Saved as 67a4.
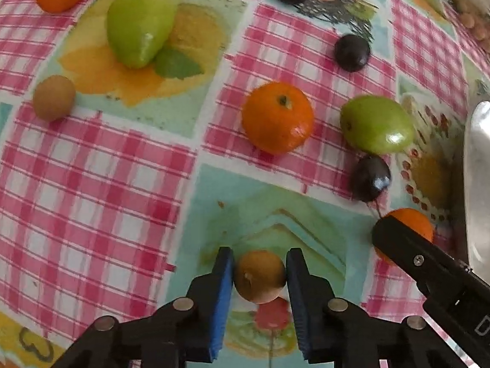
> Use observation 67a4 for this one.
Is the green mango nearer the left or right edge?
left
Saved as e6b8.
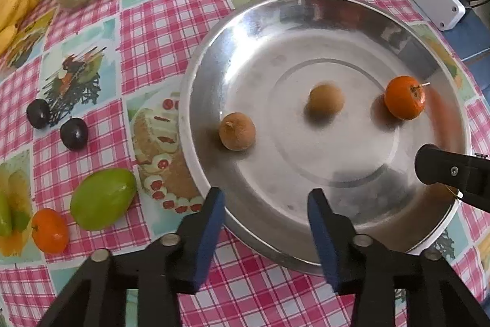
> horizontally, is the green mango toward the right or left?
left
